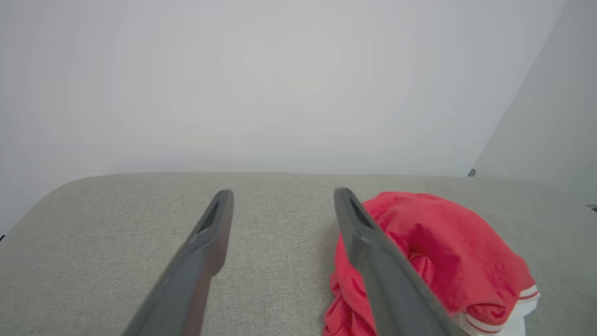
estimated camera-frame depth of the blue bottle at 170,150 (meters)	No blue bottle in this image.
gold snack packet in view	No.
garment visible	Yes.
